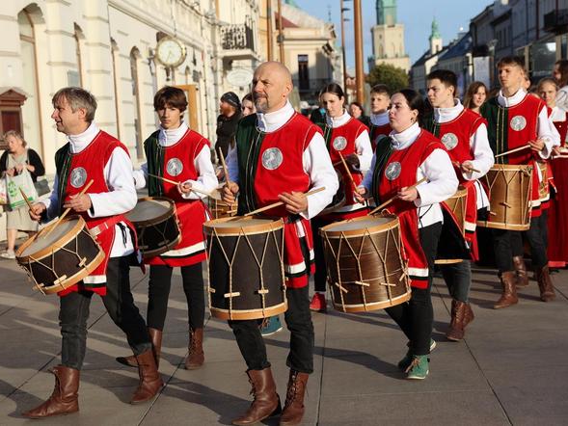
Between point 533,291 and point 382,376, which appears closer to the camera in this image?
point 382,376

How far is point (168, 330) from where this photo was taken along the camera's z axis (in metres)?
7.56

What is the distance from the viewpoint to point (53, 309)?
339 inches

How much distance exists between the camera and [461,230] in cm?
623

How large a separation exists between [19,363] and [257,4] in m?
56.0

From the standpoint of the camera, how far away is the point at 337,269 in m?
5.27

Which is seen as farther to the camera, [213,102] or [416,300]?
[213,102]

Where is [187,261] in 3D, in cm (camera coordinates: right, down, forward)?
(-64, 32, 625)

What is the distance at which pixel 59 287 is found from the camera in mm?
5112

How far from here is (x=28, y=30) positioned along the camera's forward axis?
14802 millimetres

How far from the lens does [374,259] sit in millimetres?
5197

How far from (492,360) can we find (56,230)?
286 centimetres

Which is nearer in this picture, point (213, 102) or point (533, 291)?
point (533, 291)

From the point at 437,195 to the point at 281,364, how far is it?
1.64 m

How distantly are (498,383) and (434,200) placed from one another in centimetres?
114

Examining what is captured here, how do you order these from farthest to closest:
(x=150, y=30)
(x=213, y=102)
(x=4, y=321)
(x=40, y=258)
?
(x=213, y=102) → (x=150, y=30) → (x=4, y=321) → (x=40, y=258)

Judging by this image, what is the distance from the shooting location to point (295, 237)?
507cm

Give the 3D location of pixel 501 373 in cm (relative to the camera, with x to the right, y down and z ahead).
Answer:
(133, 98, 580)

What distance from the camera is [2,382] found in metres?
6.27

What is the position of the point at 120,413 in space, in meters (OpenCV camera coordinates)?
(-0.94, 1.16, 5.46)

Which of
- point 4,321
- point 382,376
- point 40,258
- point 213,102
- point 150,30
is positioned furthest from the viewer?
point 213,102

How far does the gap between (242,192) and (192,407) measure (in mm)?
1303

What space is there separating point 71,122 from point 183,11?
24.8m
